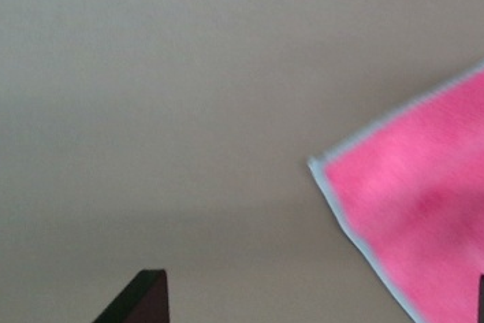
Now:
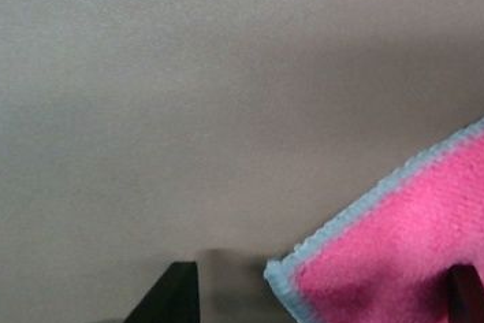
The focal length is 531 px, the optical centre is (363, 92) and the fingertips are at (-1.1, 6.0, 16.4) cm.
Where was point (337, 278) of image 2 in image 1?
[347, 172]
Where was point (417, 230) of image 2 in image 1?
[393, 149]
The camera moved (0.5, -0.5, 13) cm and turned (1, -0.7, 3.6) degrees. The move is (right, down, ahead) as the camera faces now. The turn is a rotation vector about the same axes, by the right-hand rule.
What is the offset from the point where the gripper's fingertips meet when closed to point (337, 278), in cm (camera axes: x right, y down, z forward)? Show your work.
Same point in image 1: (347, 172)
Lens distortion: small
With the camera's turn undone = (347, 172) rotated by (-1, 0.7, -3.6) degrees = (359, 182)
Disparity in y = 182 - 278 = -96 px
Pixels from centre = 182 - 92 = 90 px
Depth = (focal length * move down - pixels from centre * move ahead) / disparity = (531 * (-0.5) - 90 * 13) / (-96) = (-265.5 - 1170) / (-96) = -1435.5 / (-96) = 15.0 cm
Right of the camera = (x - centre x) * depth / focal length = (337 - 363) * 15.0 / 531 = -0.7 cm
Down from the camera = (y - centre y) * depth / focal length = (278 - 92) * 15.0 / 531 = 5.3 cm
Offset = (right, down, depth) - fingertips = (-0.7, 5.3, 15.0) - (-1.1, 6.0, 16.4) = (0.4, -0.7, -1.4) cm
Would the fingertips close on that exact spot? yes
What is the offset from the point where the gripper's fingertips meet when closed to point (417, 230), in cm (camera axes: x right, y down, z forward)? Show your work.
Same point in image 1: (393, 149)
Lens distortion: small
With the camera's turn undone = (393, 149) rotated by (-1, 0.7, -3.6) degrees = (403, 156)
Disparity in y = 156 - 230 = -74 px
Pixels from centre = 156 - 92 = 64 px
Depth = (focal length * move down - pixels from centre * move ahead) / disparity = (531 * (-0.5) - 64 * 13) / (-74) = (-265.5 - 832) / (-74) = -1097.5 / (-74) = 14.8 cm
Right of the camera = (x - centre x) * depth / focal length = (417 - 363) * 14.8 / 531 = 1.5 cm
Down from the camera = (y - centre y) * depth / focal length = (230 - 92) * 14.8 / 531 = 3.8 cm
Offset = (right, down, depth) - fingertips = (1.5, 3.8, 14.8) - (-1.1, 6.0, 16.4) = (2.6, -2.2, -1.6) cm
Would the fingertips close on that exact spot? no
